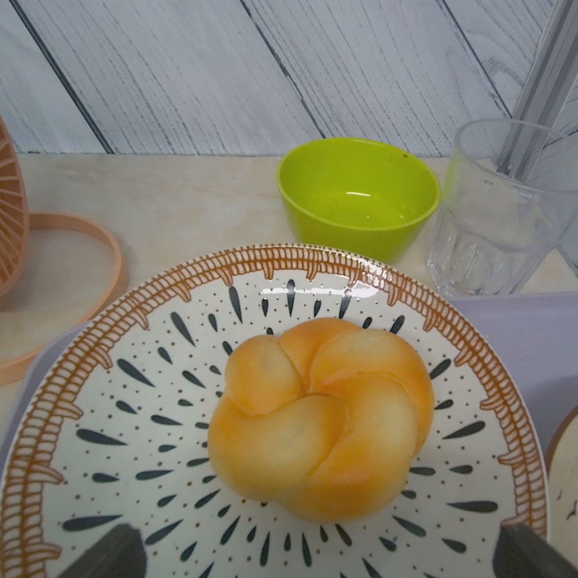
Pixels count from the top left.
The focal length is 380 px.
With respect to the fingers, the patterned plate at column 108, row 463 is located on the left.
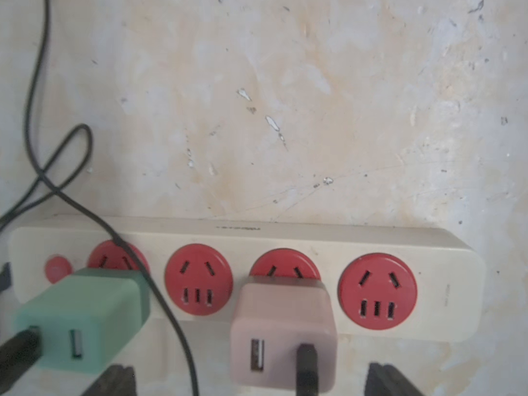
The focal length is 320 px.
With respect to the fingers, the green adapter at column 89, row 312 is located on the left.
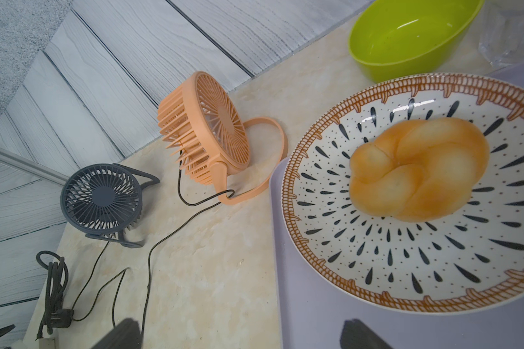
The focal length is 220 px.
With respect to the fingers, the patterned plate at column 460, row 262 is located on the right.
